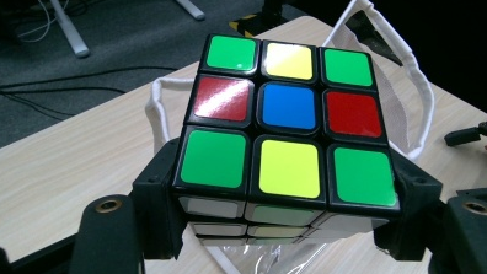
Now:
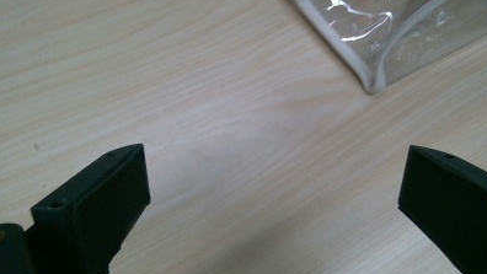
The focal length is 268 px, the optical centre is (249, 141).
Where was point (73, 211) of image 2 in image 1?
on the gripper
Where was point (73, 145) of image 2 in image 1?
out of view
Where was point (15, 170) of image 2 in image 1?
out of view
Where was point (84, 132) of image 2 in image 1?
out of view
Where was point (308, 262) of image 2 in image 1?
out of view
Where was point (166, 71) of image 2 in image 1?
out of view
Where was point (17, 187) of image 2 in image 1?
out of view
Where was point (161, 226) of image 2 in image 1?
out of view
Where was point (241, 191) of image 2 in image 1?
out of view
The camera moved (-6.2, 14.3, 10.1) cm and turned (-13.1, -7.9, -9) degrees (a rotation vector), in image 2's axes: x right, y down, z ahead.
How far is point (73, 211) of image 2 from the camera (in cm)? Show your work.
Same point in image 1: it moves with the camera, so can't triangulate
Estimated depth ≈ 5.7 cm
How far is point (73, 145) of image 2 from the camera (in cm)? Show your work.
Same point in image 1: out of view, so can't triangulate
Estimated depth ≈ 17.4 cm
